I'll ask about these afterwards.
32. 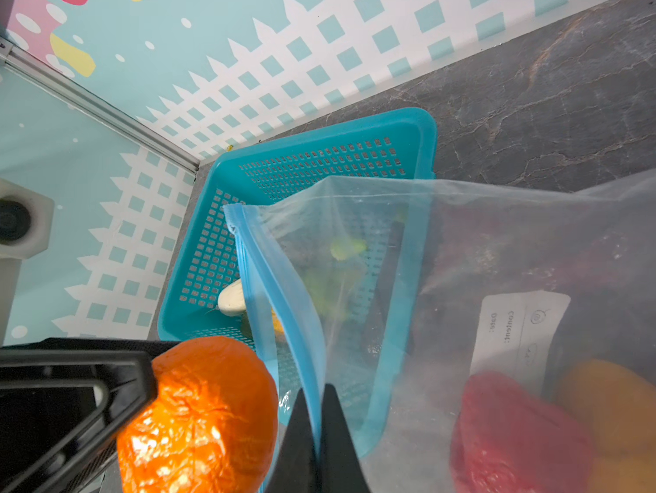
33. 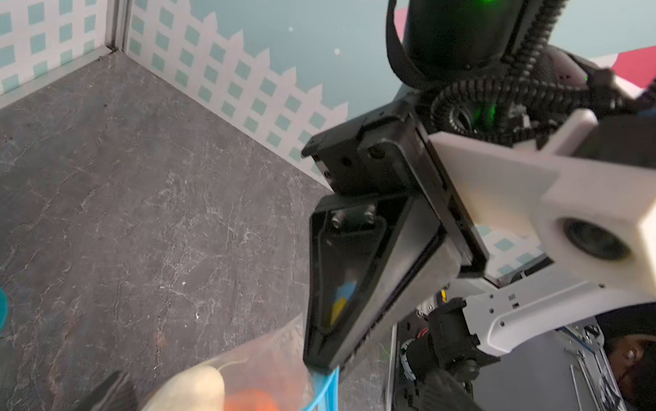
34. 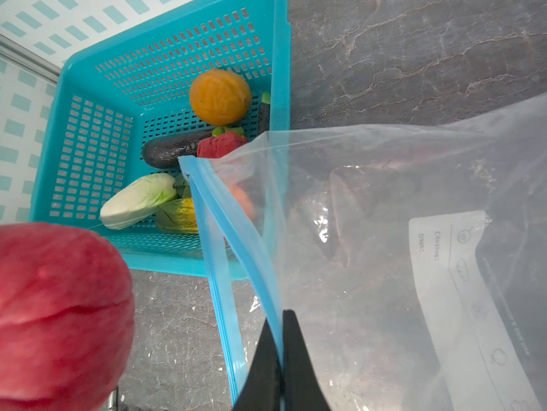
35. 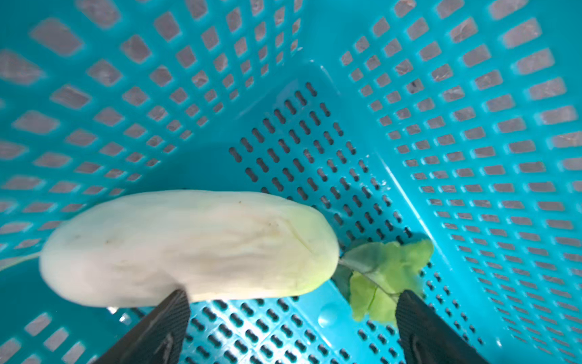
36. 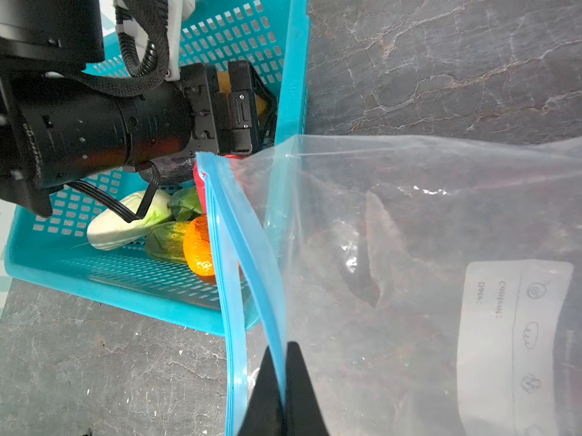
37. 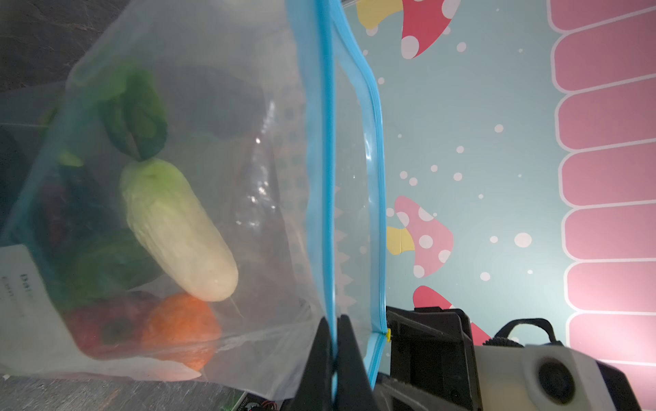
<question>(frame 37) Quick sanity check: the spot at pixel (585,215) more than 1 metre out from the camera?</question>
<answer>no</answer>
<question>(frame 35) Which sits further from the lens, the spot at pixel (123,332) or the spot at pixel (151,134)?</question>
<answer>The spot at pixel (123,332), I'd say.</answer>
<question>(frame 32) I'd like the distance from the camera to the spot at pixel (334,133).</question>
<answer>It's roughly 0.303 metres from the lens.</answer>
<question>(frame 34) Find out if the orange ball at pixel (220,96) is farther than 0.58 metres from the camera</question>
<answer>no</answer>
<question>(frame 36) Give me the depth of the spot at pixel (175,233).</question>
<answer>The depth is 0.265 metres.</answer>
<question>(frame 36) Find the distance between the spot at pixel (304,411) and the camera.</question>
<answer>Approximately 0.066 metres.</answer>
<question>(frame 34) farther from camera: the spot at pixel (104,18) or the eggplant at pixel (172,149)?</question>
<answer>Farther: the spot at pixel (104,18)</answer>
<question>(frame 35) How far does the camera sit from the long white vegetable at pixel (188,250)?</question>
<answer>Its depth is about 0.098 metres.</answer>
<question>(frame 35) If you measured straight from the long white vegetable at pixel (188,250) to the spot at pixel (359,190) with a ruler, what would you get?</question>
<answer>Best guess: 0.115 metres.</answer>
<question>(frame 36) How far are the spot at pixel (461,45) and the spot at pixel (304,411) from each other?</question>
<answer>The distance is about 0.295 metres.</answer>
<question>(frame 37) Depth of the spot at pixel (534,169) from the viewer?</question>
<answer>Somewhere near 0.472 metres.</answer>
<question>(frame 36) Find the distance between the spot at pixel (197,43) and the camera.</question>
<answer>Somewhere near 0.270 metres.</answer>
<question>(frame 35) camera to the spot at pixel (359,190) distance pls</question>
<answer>Approximately 0.162 metres.</answer>
